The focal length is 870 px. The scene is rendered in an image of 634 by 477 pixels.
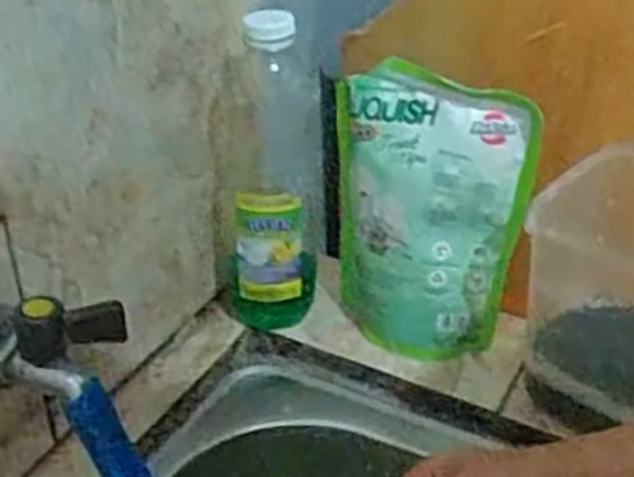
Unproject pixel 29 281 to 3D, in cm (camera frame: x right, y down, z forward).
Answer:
(-16.2, 2.4, 49.4)

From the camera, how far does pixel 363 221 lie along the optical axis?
0.608 meters

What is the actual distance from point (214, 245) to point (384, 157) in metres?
0.164

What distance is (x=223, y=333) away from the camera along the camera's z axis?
26.03 inches

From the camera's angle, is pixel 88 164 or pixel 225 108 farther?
pixel 225 108

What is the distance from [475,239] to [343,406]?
0.512 ft

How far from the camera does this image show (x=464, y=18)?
2.245 ft

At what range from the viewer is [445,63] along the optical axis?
0.711 m

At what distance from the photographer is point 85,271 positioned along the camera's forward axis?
20.94 inches

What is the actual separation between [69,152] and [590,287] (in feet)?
1.205

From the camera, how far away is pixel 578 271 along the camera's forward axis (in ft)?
1.998

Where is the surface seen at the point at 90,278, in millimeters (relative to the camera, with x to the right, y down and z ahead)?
(-139, 25, 539)

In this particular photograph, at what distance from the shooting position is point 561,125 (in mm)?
737

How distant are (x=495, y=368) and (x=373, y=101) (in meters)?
0.214

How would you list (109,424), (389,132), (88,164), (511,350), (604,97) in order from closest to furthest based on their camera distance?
(109,424) < (88,164) < (389,132) < (511,350) < (604,97)

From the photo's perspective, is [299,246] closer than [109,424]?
No

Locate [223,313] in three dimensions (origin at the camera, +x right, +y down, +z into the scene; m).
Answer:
(-0.073, 0.059, 0.680)

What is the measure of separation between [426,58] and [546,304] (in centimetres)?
22.8

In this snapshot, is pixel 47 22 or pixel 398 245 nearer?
pixel 47 22

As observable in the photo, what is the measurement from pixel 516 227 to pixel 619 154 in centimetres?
8.3

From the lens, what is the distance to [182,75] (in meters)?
0.567

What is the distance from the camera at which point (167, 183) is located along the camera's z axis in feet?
1.905

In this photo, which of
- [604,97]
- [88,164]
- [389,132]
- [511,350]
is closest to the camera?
[88,164]
